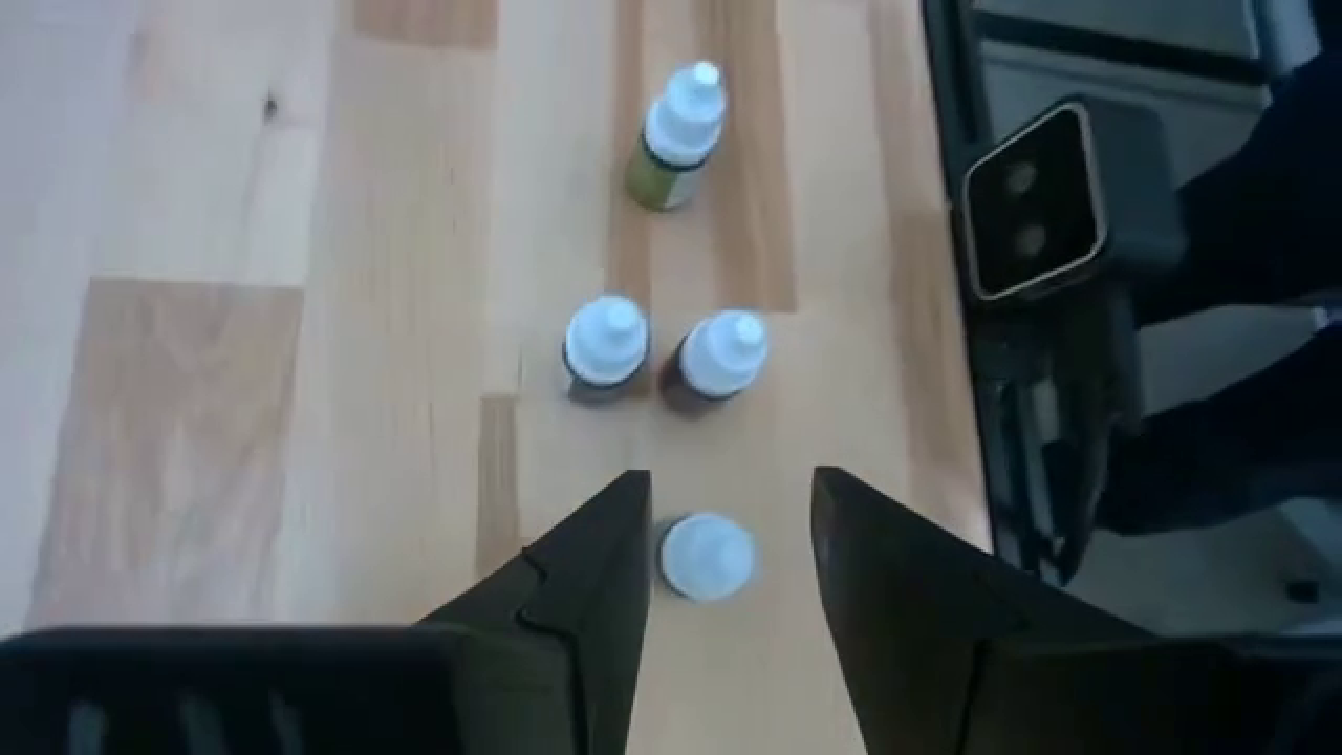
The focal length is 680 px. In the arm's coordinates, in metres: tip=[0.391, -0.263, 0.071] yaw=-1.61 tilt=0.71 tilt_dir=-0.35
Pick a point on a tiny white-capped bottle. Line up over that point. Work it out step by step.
Tiny white-capped bottle: at (609, 338)
Going straight down, the gripper lands at: (686, 524)
Gap right in the picture ≈ -0.018 m
Gap up in the picture ≈ 0.036 m
Picture right, in the arm's axes = (cos(yaw), sin(yaw)) = (cos(-1.61), sin(-1.61)) = (-0.039, -0.999)
Picture up, in the arm's axes = (-sin(yaw), cos(yaw)) = (0.999, -0.039)
Move = gap right × picture right + gap up × picture up = -0.018 × (-0.039, -0.999) + 0.036 × (0.999, -0.039) = (0.037, 0.017) m
Target = tip + move = (0.391, -0.263) + (0.037, 0.017) = (0.428, -0.246) m
Length of the move = √(0.037² + 0.017²) = 0.041 m
Lined up already (within 0.02 m)? 0.041 ≥ 0.02, so no
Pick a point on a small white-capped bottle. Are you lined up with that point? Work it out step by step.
Small white-capped bottle: at (682, 124)
Going straight down, the gripper lands at: (686, 524)
Gap right in the picture ≈ -0.003 m
Gap up in the picture ≈ 0.092 m
Picture right, in the arm's axes = (cos(yaw), sin(yaw)) = (cos(-1.61), sin(-1.61)) = (-0.039, -0.999)
Picture up, in the arm's axes = (-sin(yaw), cos(yaw)) = (0.999, -0.039)
Move = gap right × picture right + gap up × picture up = -0.003 × (-0.039, -0.999) + 0.092 × (0.999, -0.039) = (0.092, -0.001) m
Target = tip + move = (0.391, -0.263) + (0.092, -0.001) = (0.483, -0.264) m
Length of the move = √(0.092² + (-0.001)²) = 0.092 m
Lined up (within 0.02 m)? 0.092 ≥ 0.02, so no
